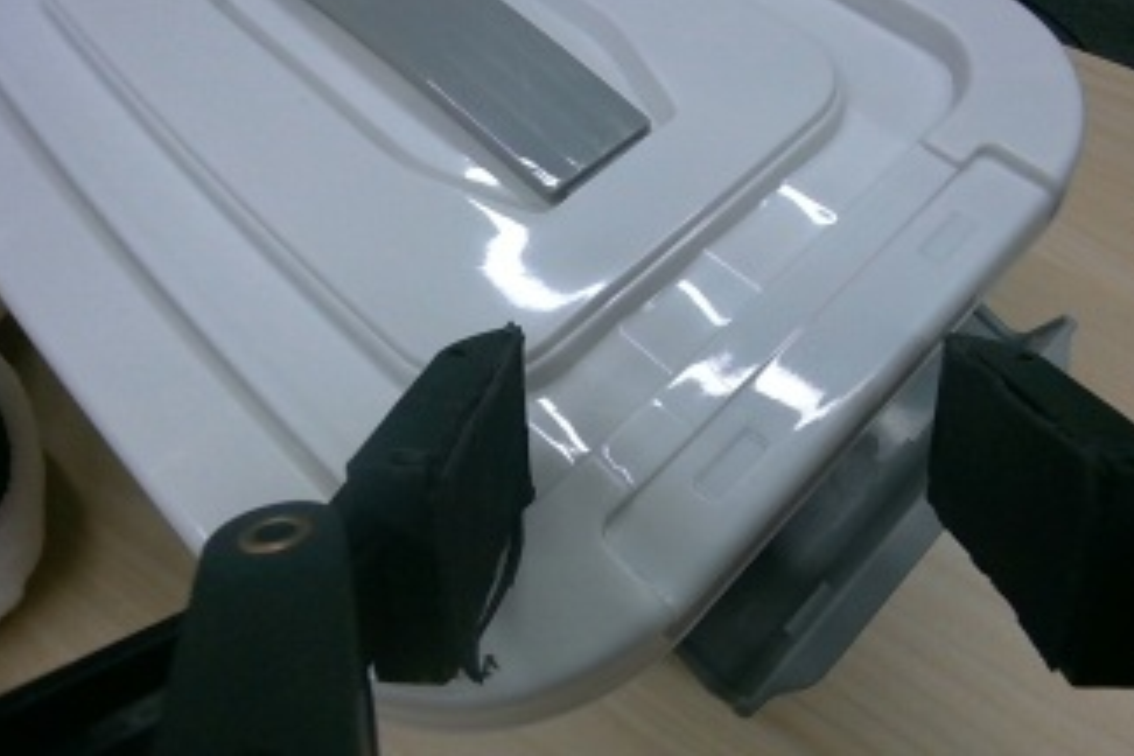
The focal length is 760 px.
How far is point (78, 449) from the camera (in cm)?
25.2
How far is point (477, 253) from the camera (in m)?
0.16
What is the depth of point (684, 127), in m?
0.17
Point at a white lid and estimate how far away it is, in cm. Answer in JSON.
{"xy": [243, 229], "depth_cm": 16.2}
